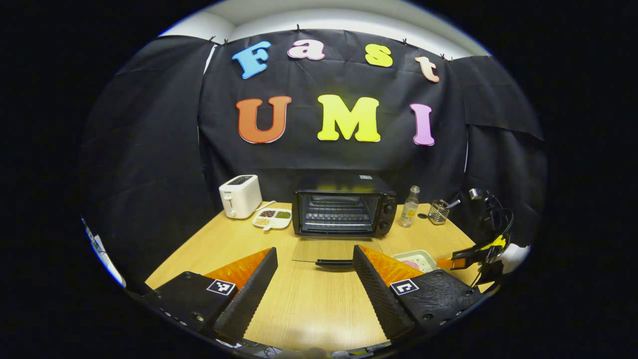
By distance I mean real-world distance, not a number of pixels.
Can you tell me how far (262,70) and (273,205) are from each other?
2.797 ft

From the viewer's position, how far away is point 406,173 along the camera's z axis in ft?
2.57

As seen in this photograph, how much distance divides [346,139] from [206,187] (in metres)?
0.82

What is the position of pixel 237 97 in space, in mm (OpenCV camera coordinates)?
(-434, -526, 667)

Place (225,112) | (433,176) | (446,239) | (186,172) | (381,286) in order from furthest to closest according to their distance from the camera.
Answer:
(433,176), (225,112), (186,172), (446,239), (381,286)

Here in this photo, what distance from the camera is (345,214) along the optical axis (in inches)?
21.91

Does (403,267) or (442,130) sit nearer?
(403,267)

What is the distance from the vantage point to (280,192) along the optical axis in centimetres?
81.4

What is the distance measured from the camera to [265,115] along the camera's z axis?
0.72m

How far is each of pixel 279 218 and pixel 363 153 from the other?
0.53 metres

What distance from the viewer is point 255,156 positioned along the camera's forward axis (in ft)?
2.53

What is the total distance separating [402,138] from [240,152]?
0.86 meters

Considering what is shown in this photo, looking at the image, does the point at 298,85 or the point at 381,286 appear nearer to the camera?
the point at 381,286

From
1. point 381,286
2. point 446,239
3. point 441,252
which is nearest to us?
point 381,286

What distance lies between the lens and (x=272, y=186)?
80.6 centimetres

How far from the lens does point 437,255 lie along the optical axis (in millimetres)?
338

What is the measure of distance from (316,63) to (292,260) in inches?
40.55

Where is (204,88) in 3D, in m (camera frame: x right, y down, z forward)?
(-0.651, -0.624, 0.576)

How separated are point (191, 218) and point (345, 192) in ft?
2.60

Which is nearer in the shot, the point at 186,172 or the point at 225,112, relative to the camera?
the point at 186,172

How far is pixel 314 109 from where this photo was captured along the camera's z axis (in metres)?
0.72

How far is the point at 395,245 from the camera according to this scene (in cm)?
44.2

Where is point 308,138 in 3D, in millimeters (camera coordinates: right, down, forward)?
(-43, -249, 756)
